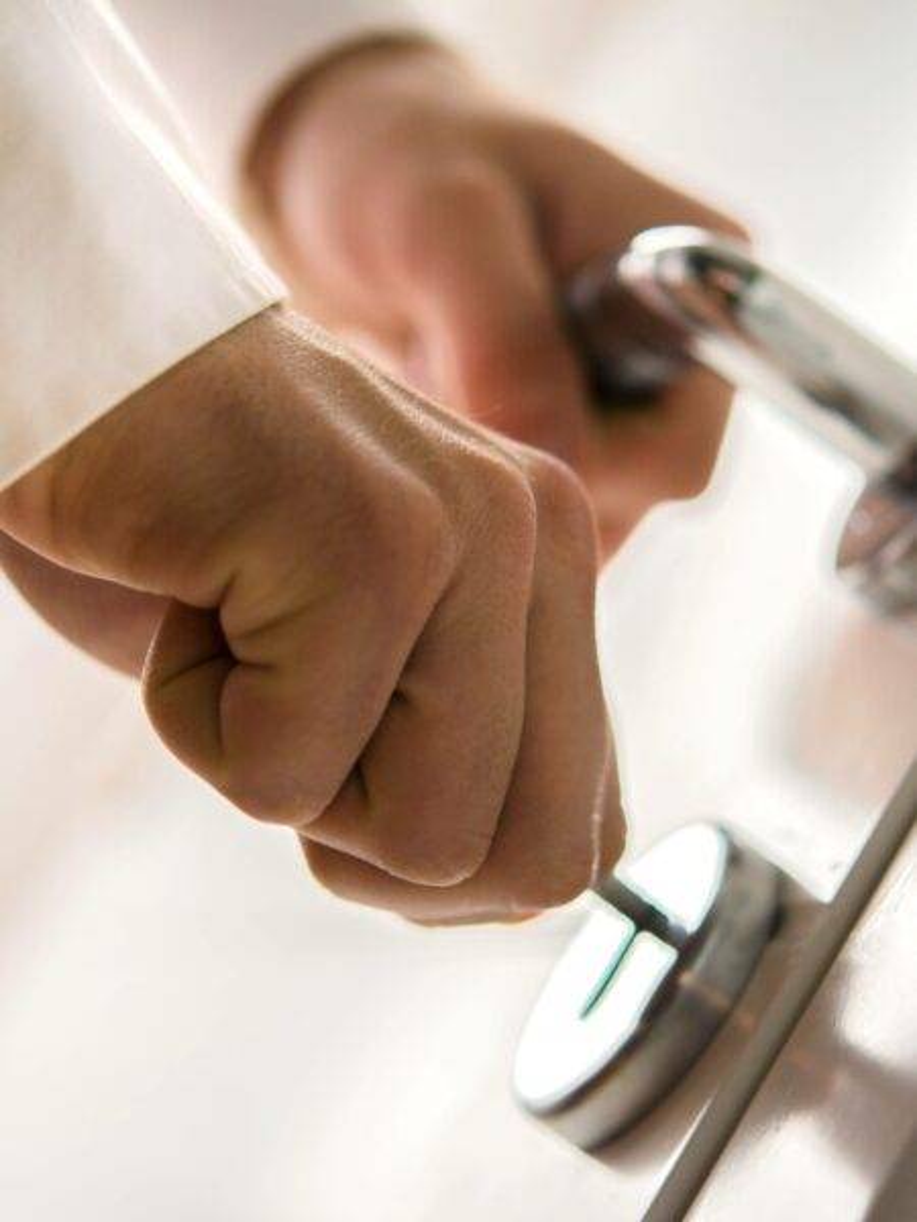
* **the metal lock seen at (644, 982) measured length (inches):** 2
* **the metal lock seen at (644, 982) distance from viewpoint (inches):** 16
